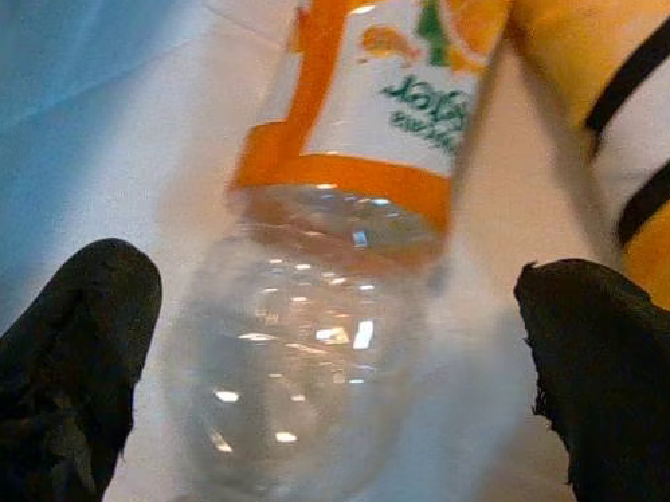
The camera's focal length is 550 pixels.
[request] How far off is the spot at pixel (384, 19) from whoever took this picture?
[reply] It's 5 in away.
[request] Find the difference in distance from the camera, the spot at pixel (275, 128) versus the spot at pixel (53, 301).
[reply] About 2 in further away.
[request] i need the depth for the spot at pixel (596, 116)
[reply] 5 in or so.
